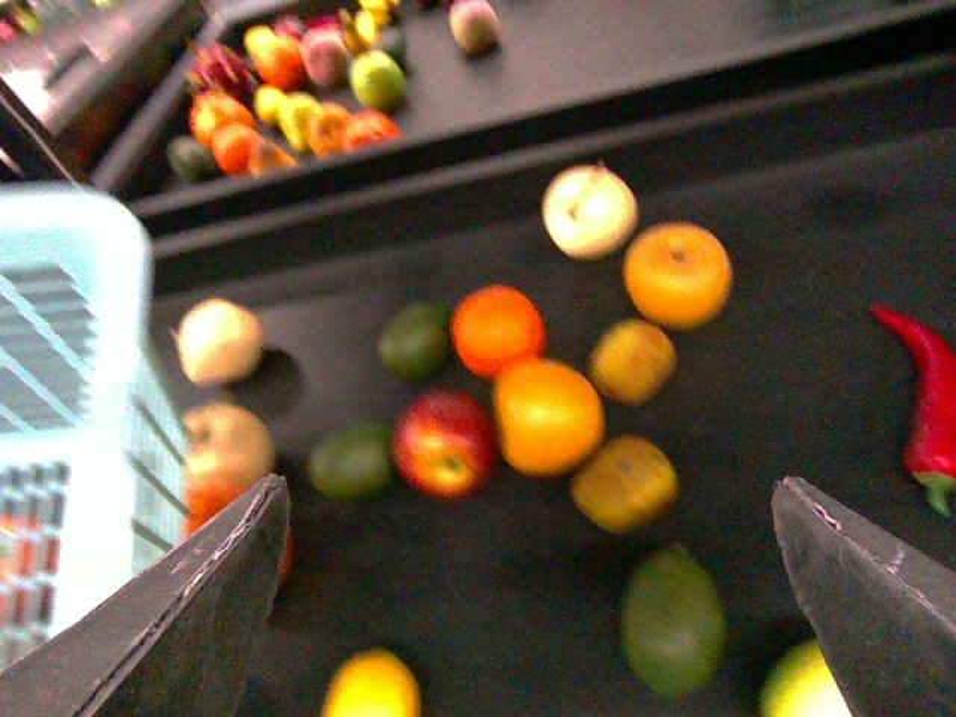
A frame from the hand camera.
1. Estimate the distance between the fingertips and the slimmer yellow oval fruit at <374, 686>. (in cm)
31.1 centimeters
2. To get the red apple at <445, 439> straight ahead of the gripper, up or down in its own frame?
down
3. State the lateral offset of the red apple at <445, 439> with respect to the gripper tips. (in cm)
3.2 centimeters to the left
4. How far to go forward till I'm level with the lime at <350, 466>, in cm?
28.3 centimeters
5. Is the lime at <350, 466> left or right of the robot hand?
left
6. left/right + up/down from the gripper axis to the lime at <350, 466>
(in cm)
10.8 centimeters to the left, 22.8 centimeters down
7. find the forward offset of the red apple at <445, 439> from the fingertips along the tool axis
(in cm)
26.7 centimeters
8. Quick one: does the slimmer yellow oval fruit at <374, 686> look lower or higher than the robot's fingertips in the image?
lower
